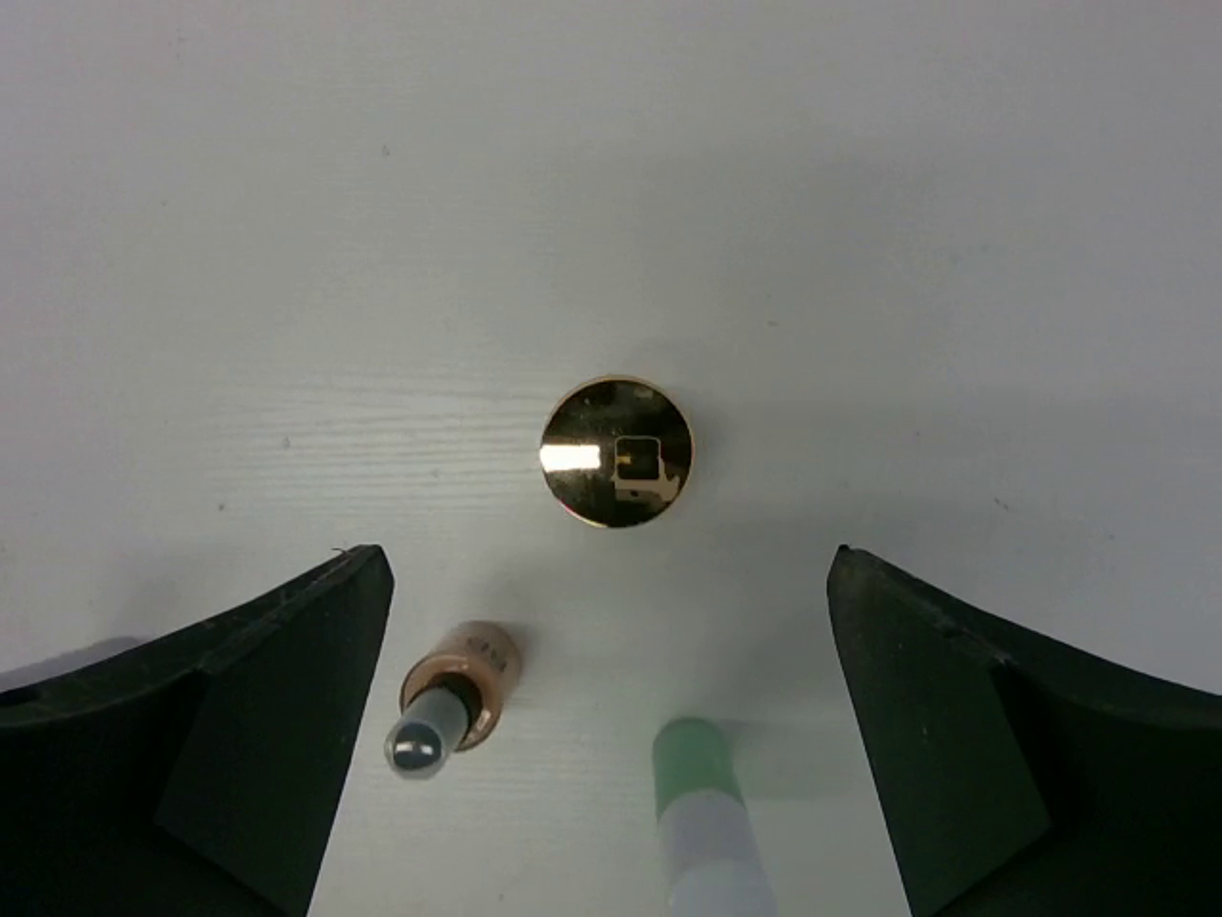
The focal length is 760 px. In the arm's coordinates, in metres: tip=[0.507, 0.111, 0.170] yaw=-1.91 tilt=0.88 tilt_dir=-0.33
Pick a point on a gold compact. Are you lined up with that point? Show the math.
Gold compact: pixel (617, 451)
Spot straight below the gripper: (615, 520)
Offset right in the image ≈ 0.001 m
Offset up in the image ≈ 0.025 m
Image right, in the arm's axes = (cos(yaw), sin(yaw)) = (cos(-1.91), sin(-1.91)) = (-0.333, -0.943)
Image up, in the arm's axes = (-sin(yaw), cos(yaw)) = (0.943, -0.333)
Move = offset right · image right + offset up · image up = 0.001 · (-0.333, -0.943) + 0.025 · (0.943, -0.333) = (0.023, -0.009) m
Goal = tip + move = (0.507, 0.111) + (0.023, -0.009) = (0.530, 0.102) m
Distance to move = √(0.023² + (-0.009)²) = 0.025 m
Lined up (within 0.02 m)? 0.025 ≥ 0.02, so no
